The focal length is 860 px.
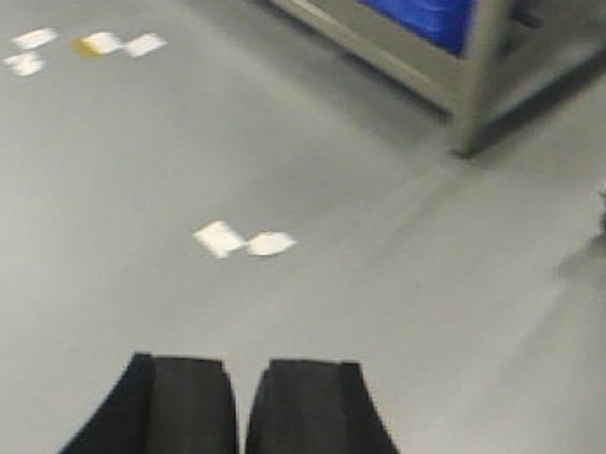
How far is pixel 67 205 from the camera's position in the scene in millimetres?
1457

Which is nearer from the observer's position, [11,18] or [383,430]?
[383,430]

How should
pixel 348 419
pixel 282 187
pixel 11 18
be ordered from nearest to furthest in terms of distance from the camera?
pixel 348 419
pixel 282 187
pixel 11 18

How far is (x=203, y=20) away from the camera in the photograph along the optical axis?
1.812m

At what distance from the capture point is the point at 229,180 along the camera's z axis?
1492 mm

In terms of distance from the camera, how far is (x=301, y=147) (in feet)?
5.094

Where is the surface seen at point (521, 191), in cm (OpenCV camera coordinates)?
(35.8, -5.9, 146.9)

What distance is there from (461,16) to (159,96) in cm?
57.7

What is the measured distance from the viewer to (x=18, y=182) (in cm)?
149.7

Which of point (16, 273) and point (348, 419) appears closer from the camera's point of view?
point (348, 419)

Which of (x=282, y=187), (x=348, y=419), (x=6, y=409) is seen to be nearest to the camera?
(x=348, y=419)

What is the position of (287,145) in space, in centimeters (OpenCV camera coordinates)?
(-2.9, -14.7, 155.6)

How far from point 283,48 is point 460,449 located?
920 millimetres

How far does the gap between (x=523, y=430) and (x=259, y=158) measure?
645 millimetres

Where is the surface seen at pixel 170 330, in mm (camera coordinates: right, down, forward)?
(-200, 157, 1284)

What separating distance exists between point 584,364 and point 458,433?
20.5 centimetres

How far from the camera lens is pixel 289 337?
1.288m

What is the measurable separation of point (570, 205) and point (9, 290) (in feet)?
3.004

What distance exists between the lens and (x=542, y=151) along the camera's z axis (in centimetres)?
153.1

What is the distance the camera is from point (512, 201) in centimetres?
145.5

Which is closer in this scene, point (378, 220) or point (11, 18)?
point (378, 220)

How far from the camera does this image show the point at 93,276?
1352mm

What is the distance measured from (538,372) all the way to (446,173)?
41.7 centimetres
